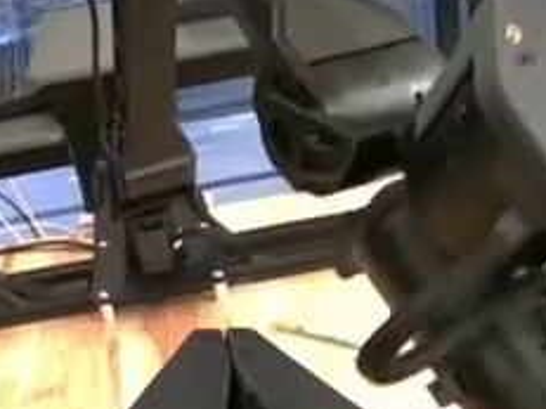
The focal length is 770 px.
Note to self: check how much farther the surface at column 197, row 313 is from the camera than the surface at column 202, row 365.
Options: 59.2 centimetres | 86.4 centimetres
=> 59.2 centimetres
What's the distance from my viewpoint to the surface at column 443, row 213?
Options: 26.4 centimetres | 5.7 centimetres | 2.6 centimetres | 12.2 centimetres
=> 26.4 centimetres
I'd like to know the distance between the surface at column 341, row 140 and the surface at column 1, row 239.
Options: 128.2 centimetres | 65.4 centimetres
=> 65.4 centimetres
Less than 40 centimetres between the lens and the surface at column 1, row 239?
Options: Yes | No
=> No
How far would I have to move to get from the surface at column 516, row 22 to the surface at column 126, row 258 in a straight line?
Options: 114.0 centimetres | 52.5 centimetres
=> 52.5 centimetres
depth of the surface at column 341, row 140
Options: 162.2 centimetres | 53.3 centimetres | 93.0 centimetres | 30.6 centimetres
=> 30.6 centimetres
